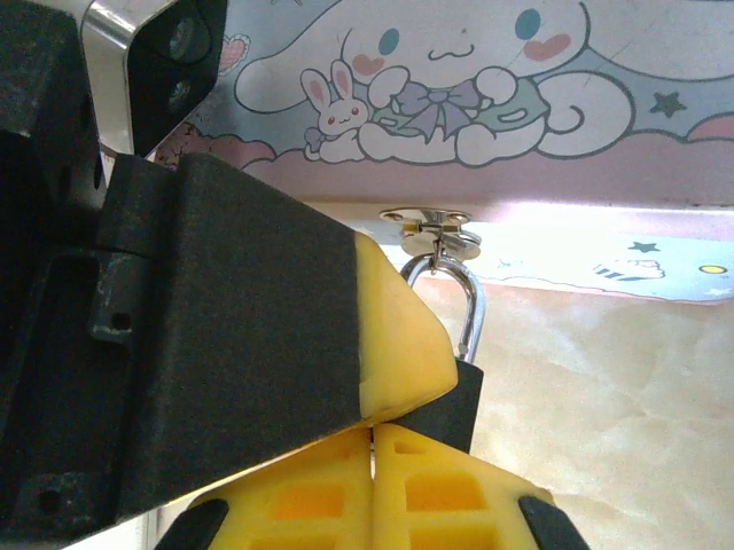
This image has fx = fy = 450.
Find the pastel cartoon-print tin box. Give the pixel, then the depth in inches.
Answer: x=460, y=103, 4.0 in
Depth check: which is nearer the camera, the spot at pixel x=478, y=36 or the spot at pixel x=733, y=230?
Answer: spot at pixel x=733, y=230
